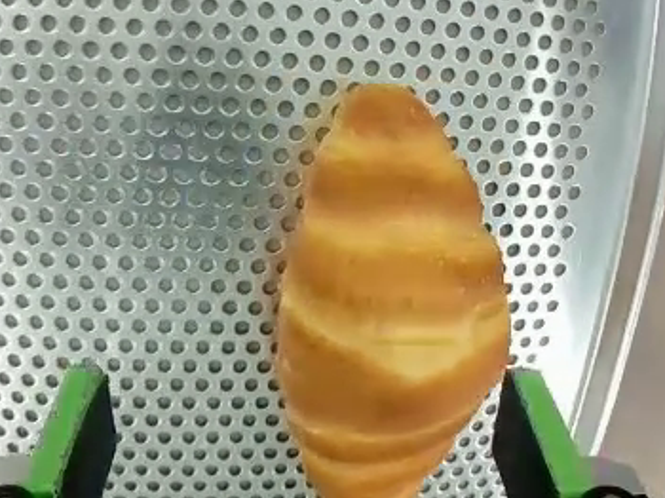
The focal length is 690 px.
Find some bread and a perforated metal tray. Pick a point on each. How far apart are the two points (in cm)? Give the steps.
Bread: at (392, 318), depth ≈ 17.0 cm
Perforated metal tray: at (21, 75), depth ≈ 18.5 cm
Offset in the image plane ≈ 12.2 cm
Depth offset = 18.5 − 17.0 = 1.5 cm
Straight-line distance = √(offset in the image plane² + depth offset²) = √(12.2² + 1.5²) = 12.3 cm
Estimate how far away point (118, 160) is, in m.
0.19
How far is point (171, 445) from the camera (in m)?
0.22
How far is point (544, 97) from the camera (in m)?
0.21
